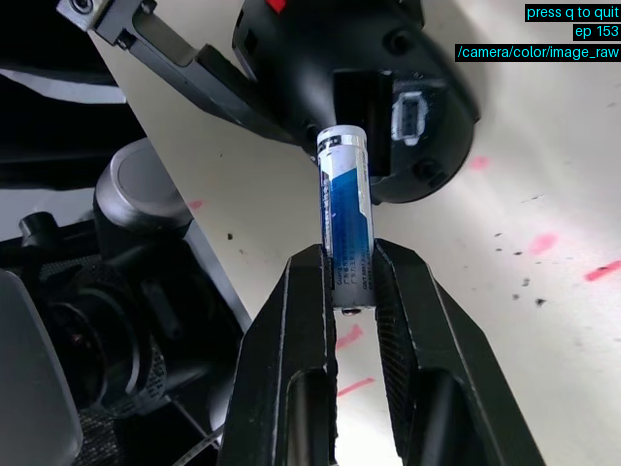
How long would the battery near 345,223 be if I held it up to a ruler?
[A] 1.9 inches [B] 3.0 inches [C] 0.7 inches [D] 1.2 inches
A
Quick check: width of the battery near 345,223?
0.5 inches
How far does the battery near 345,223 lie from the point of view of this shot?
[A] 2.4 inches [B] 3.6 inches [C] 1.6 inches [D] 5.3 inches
B
